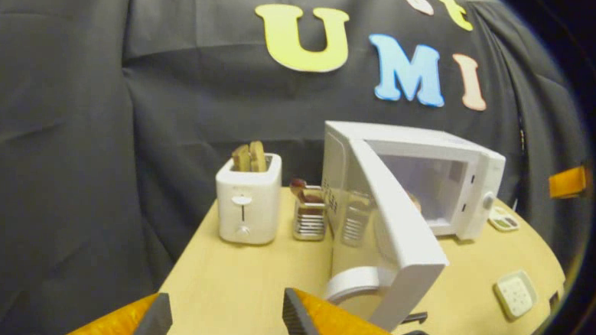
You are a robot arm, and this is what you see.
Which one's further back, the surface at 290,41 or the surface at 426,154? Reply in plain English. Answer: The surface at 290,41, by depth.
how far away is the surface at 436,193 from the camera in this shot
Use cm. Reply in plain English. Answer: The depth is 63.4 cm.
Tell me the distance between the surface at 91,294 and the surface at 115,209. Use cm. Reply in plain English. Answer: approx 33.0 cm
Distance of the surface at 227,124 from the lens, in cm? Reply in plain English. Answer: Close to 80.8 cm.
Give me the range from the camera to the surface at 115,209. Use cm. Reply in plain English. Answer: I'd estimate 60.0 cm.
